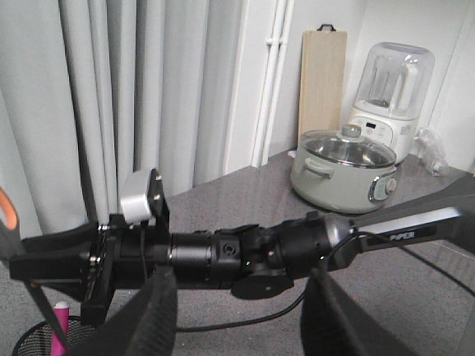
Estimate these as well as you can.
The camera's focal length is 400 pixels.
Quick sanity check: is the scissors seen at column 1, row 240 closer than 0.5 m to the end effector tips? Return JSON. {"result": true}
